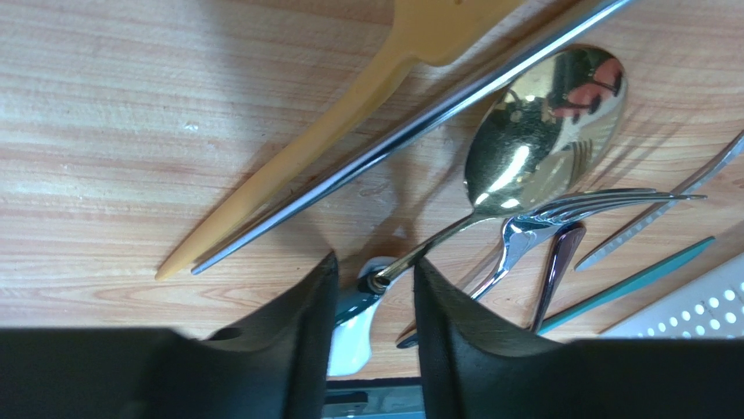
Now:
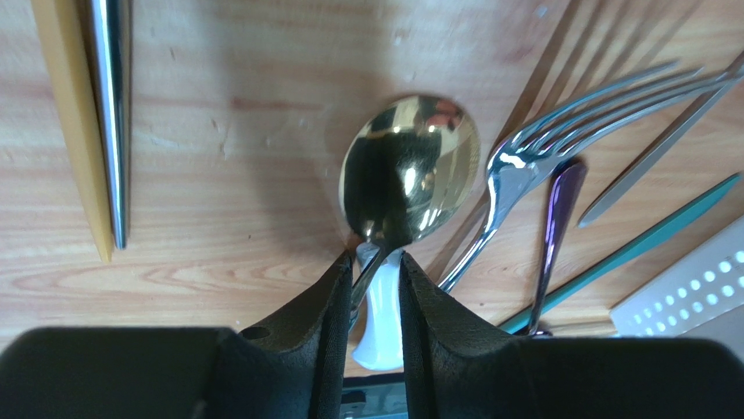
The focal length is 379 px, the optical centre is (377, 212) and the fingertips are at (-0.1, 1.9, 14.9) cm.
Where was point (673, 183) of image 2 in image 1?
[658, 241]
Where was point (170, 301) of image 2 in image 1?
[217, 312]
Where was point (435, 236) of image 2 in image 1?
[452, 273]
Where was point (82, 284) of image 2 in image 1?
[149, 297]
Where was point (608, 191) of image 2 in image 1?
[602, 246]
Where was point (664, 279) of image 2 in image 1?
[648, 312]
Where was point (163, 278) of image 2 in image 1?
[217, 295]
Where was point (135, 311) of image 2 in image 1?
[186, 318]
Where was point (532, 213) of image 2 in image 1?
[537, 259]
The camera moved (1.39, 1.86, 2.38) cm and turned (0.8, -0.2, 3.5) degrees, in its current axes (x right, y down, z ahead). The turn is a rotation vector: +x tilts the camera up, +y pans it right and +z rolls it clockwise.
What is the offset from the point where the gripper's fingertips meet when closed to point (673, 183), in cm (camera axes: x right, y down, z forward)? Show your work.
Match in image 1: (658, 241)
Lens distortion: small
With the camera's turn undone = (658, 241) rotated by (-0.8, 0.2, -3.5) degrees = (662, 229)
Parallax in y = 229 - 183 = 46 px
Pixels from centre = 229 - 212 = 17 px
Depth = (focal length * move down - pixels from centre * move ahead) / parallax = (379 * 1.86 - 17 * 2.38) / 46 = (704.94 - 40.46) / 46 = 664.48 / 46 = 14.4 cm
Right of the camera: about 11.4 cm
Down from the camera: about -1.1 cm
From the fingertips = (right, down, depth) - fingertips = (11.4, -1.1, 14.4) - (-0.1, 1.9, 14.9) = (11.5, -3.0, -0.5) cm
If I closed now, would that point be between the fingertips? no
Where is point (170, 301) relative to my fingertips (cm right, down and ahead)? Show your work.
Match in image 1: (217, 312)
Lens distortion: small
With the camera's turn undone = (217, 312) rotated by (-0.8, 0.2, -3.5) degrees = (225, 327)
Parallax in x = 225 - 170 = 55 px
Pixels from centre = 225 - 377 = -152 px
Depth = (focal length * move right - pixels from centre * move ahead) / parallax = (379 * 1.39 - (-152) * 2.38) / 55 = (526.81 - (-361.76)) / 55 = 888.57 / 55 = 16.2 cm
Right of the camera: about -9.0 cm
Down from the camera: about 3.8 cm
From the fingertips = (right, down, depth) - fingertips = (-9.0, 3.8, 16.2) - (-0.1, 1.9, 14.9) = (-8.9, 1.9, 1.3) cm
If I closed now, would that point be between the fingertips? no
